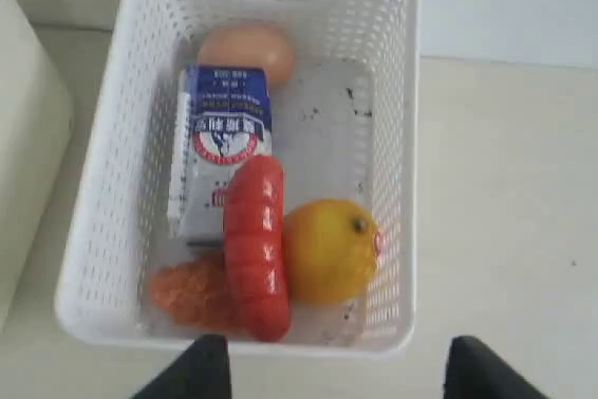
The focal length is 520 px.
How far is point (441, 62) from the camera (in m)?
0.36
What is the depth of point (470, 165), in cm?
33.8
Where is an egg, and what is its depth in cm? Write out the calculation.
Position in the image: (245, 50)
Edges: (208, 34), (294, 65)
Size in the image = sqrt((294 - 208)^2 + (65 - 34)^2) = 91 px
Actual size ≈ 5.3 cm
Depth = focal length * actual size / size in the image = 520 * 5.3 / 91 = 30.3 cm
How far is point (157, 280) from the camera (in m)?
0.27
